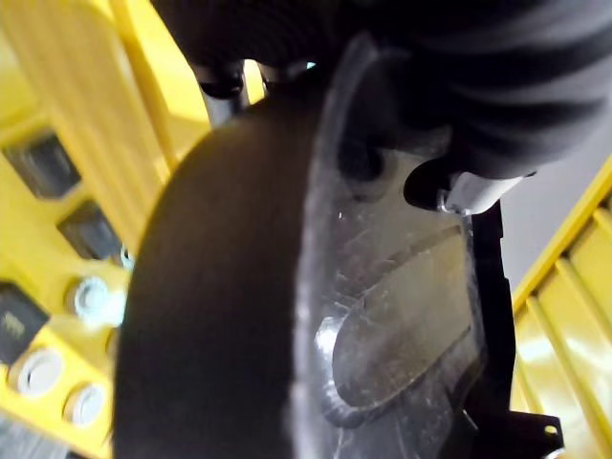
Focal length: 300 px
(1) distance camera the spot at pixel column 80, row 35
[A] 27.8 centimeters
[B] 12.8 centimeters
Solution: [B] 12.8 centimeters
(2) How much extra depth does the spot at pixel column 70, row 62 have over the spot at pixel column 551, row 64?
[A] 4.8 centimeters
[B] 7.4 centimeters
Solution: [B] 7.4 centimeters
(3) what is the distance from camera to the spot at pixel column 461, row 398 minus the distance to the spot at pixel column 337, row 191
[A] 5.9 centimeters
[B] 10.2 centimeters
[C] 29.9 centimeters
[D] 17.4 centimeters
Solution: [B] 10.2 centimeters
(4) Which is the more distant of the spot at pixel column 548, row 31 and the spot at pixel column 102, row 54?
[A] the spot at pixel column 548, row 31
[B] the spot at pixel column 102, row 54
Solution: [B] the spot at pixel column 102, row 54
